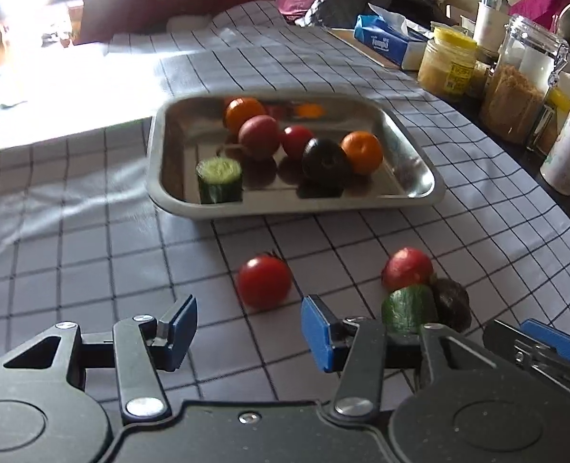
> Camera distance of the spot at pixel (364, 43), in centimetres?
62.8
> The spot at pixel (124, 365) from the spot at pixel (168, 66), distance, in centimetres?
45.5
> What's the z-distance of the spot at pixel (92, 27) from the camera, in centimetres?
62.2
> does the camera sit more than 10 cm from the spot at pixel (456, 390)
no
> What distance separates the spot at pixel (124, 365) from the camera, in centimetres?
7.3
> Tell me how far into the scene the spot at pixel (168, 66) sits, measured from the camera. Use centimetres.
42.8
